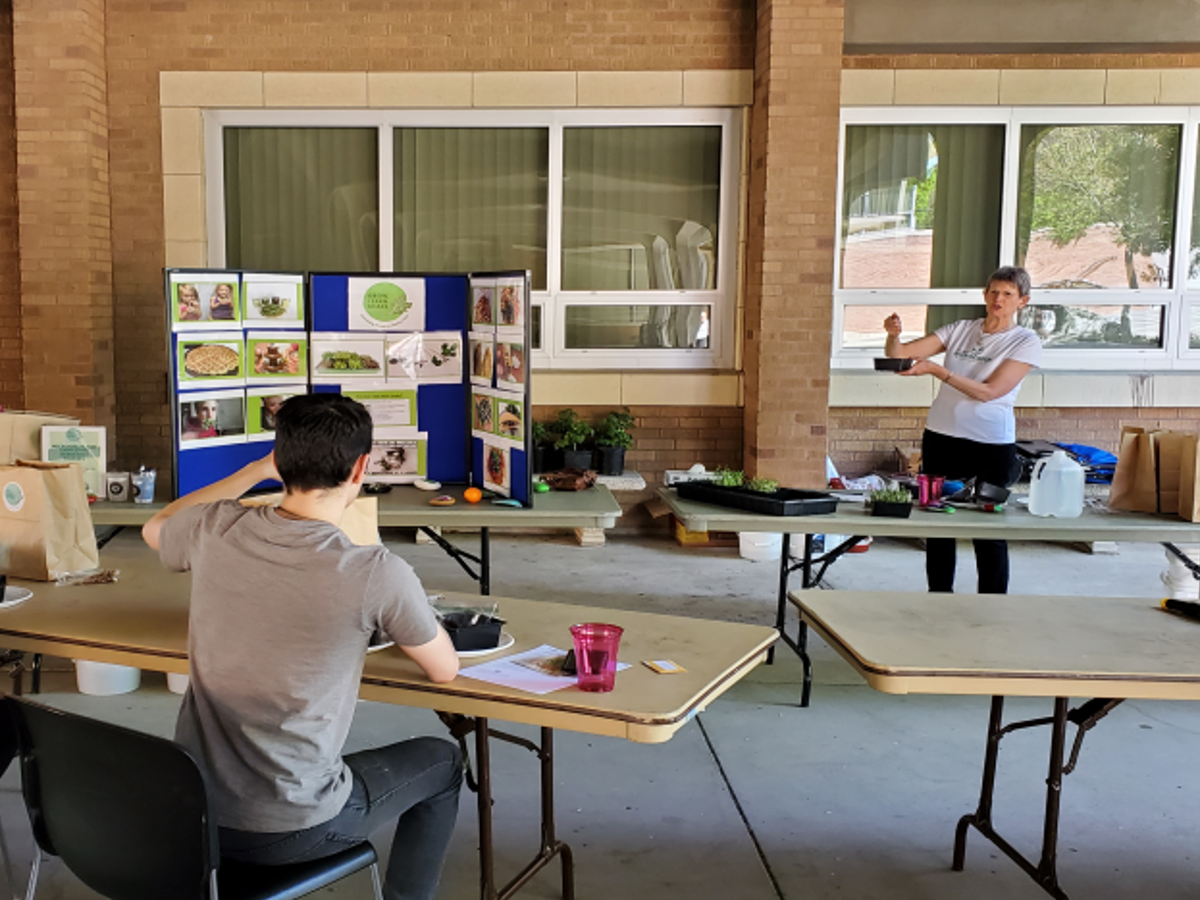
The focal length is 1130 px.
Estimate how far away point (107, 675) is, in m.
4.625
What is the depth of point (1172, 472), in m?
4.561
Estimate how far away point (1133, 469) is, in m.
4.621
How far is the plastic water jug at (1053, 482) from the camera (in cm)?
449.2
